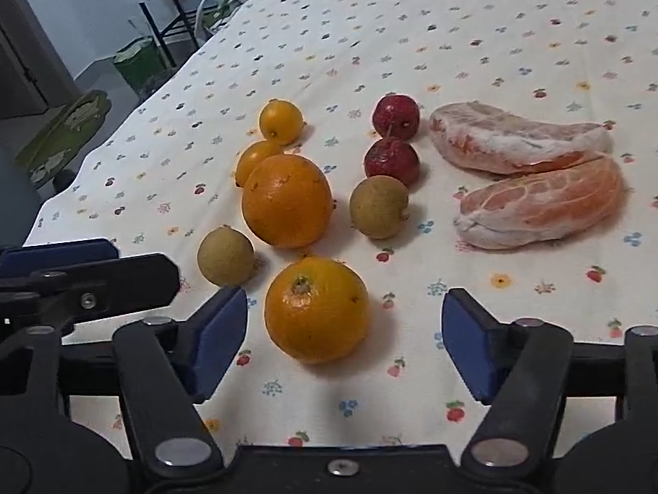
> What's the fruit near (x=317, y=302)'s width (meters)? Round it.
0.04
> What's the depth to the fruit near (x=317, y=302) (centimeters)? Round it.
18
